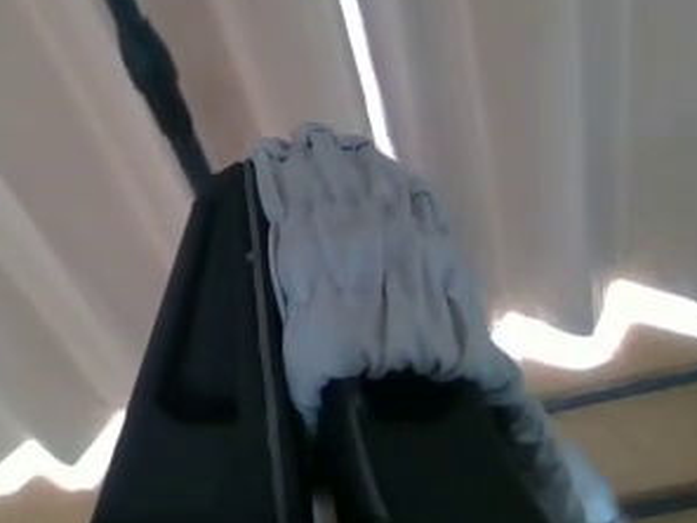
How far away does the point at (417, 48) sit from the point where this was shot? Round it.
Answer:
I'd estimate 79 cm.
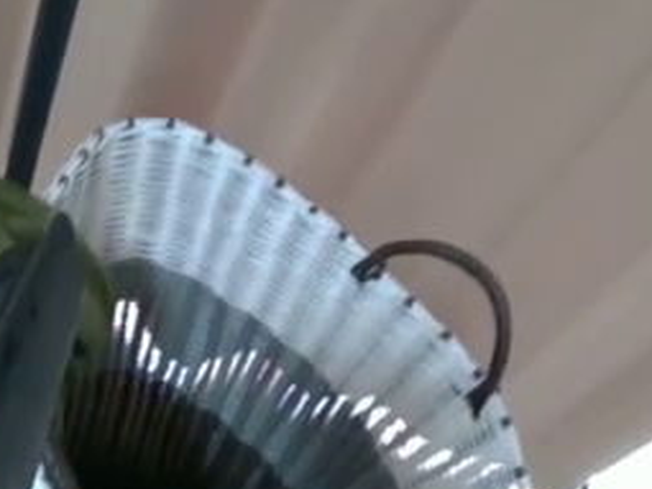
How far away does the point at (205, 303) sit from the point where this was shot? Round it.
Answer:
I'd estimate 75 cm.
